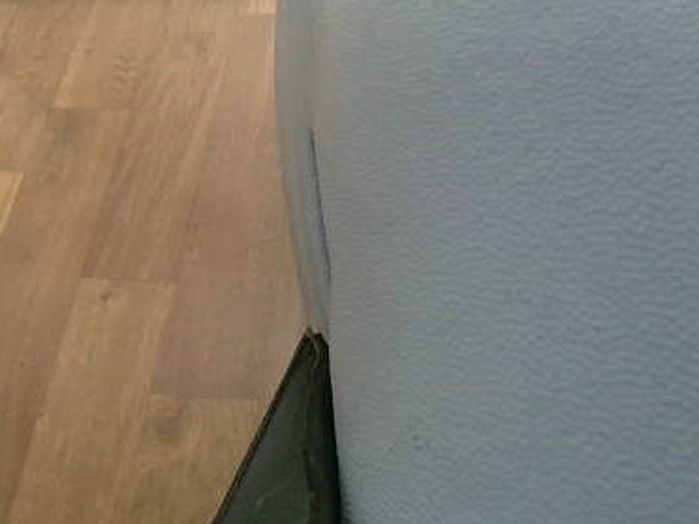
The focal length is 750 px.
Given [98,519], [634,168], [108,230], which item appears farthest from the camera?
[108,230]

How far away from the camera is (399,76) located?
0.226ft

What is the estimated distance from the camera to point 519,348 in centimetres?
6.6

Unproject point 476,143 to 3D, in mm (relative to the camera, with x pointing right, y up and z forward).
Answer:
(11, 10, 66)

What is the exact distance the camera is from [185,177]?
2.686ft

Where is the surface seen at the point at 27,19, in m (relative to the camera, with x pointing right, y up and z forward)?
(-0.440, 0.331, 0.963)

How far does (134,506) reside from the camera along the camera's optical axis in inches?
25.27

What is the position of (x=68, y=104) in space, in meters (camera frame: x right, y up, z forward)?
(-0.346, 0.194, 0.885)

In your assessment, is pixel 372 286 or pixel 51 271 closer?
pixel 372 286

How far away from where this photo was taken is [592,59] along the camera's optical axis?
62mm

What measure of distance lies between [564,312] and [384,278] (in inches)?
0.66

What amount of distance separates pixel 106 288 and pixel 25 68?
364 millimetres

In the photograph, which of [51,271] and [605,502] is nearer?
[605,502]

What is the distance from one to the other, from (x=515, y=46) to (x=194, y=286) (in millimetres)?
707

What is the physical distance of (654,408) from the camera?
0.212 ft

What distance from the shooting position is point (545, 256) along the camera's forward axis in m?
0.07

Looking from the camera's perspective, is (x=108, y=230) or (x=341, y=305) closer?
(x=341, y=305)

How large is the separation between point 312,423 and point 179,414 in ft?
2.09

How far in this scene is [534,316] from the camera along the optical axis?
6.6cm

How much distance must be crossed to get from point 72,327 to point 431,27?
2.398ft

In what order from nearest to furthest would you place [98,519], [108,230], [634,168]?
[634,168] → [98,519] → [108,230]

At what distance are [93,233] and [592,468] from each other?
30.88 inches

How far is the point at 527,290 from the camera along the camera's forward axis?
0.215ft
